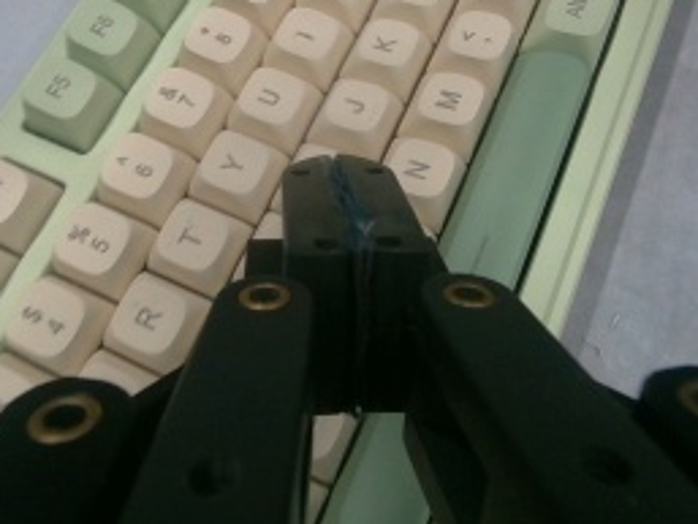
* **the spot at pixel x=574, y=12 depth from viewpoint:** 14.0 cm
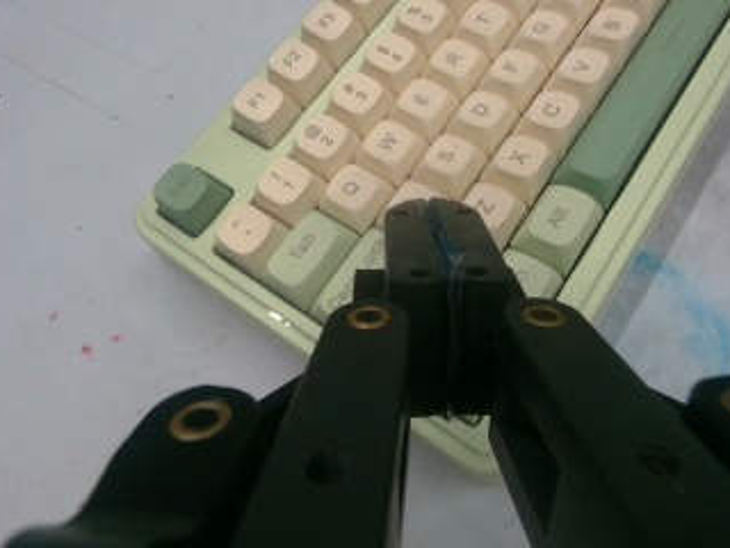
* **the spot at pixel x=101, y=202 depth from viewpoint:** 22.0 cm
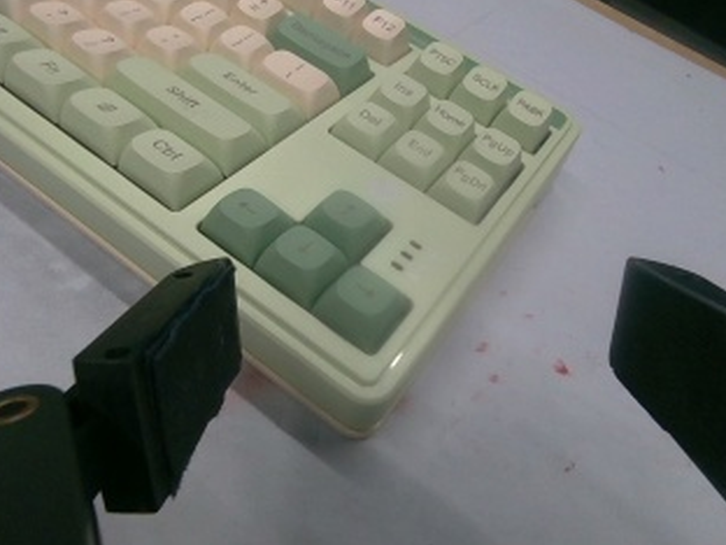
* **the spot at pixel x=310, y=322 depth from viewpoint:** 12.4 cm
